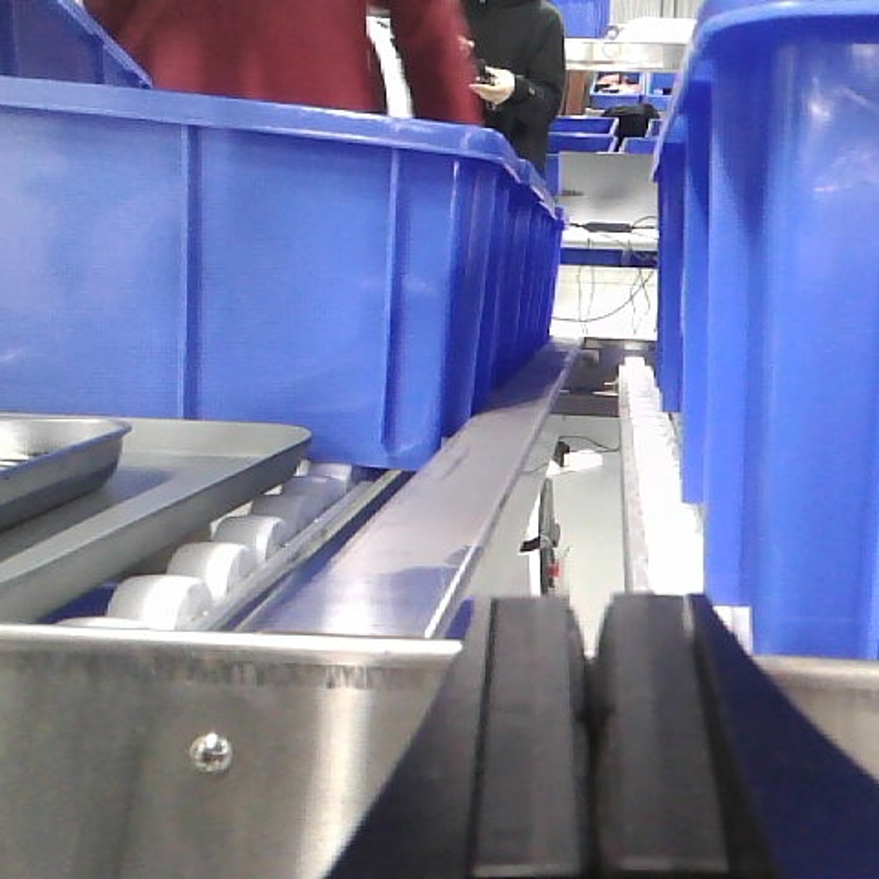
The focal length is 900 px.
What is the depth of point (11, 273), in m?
0.434
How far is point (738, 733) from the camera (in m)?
0.081
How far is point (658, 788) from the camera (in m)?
0.080
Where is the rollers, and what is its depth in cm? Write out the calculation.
Position in the image: (207, 559)
Edges: (193, 544), (234, 585)
Span in pixels = √((234 − 193)² + (585 − 544)²) = 58 px
Physical span ≈ 2.2 cm
Depth = focal length × physical span ÷ span in pixels = 900 × 2.2 ÷ 58 = 34.1 cm
